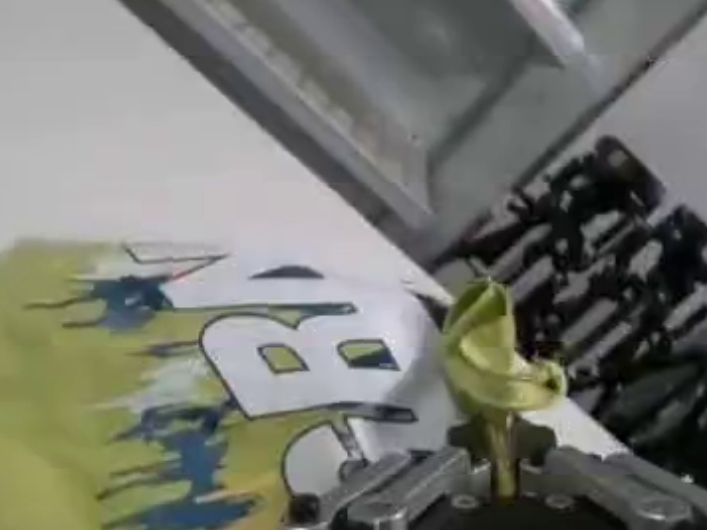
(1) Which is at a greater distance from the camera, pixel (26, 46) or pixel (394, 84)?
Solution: Pixel (394, 84)
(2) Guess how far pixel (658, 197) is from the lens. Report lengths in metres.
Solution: 1.100 m
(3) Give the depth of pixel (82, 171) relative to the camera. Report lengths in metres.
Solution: 0.357 m
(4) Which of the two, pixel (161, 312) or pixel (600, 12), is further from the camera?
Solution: Pixel (600, 12)
